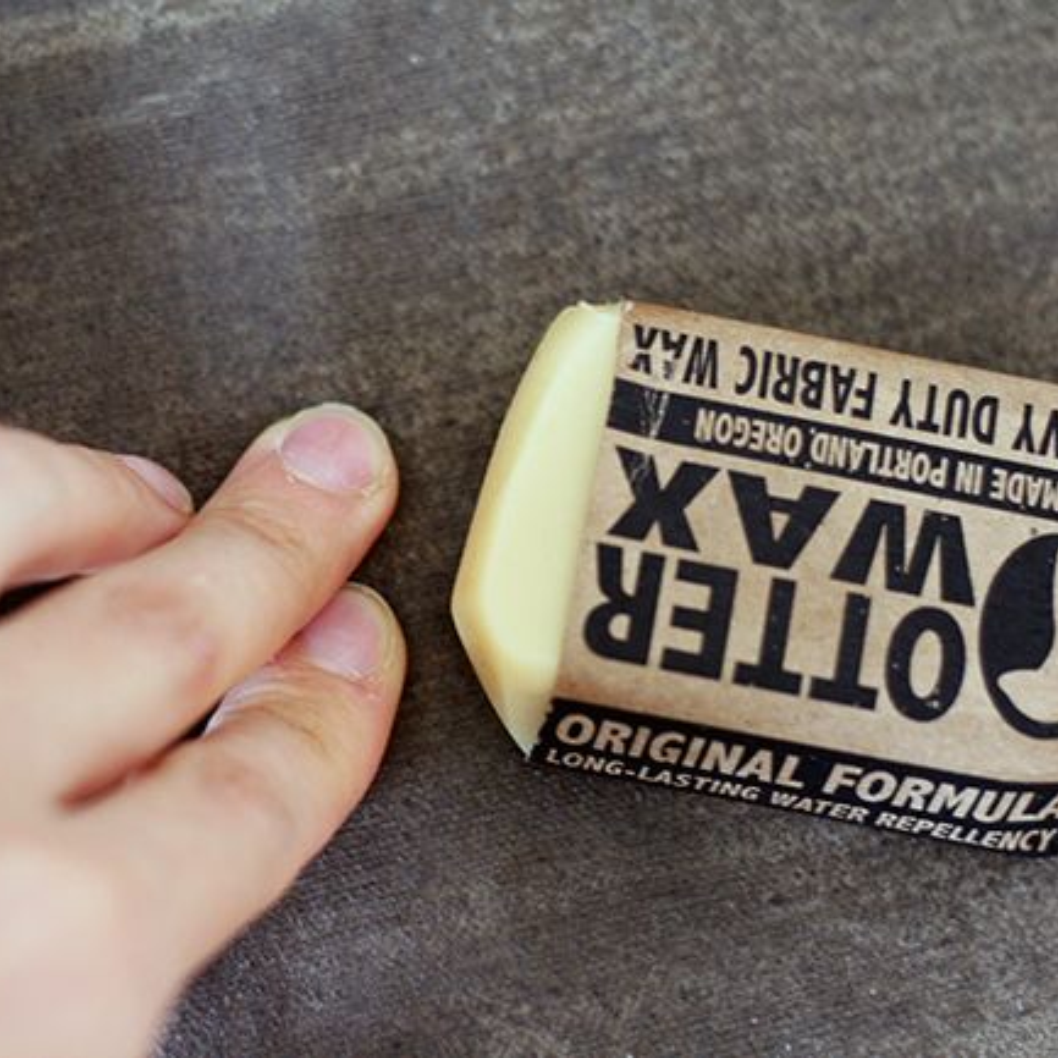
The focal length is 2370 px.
- how far the brown paper wrapper seen at x=851, y=585 from the cream-colored wax block seen at x=536, y=516
- ~35 millimeters.
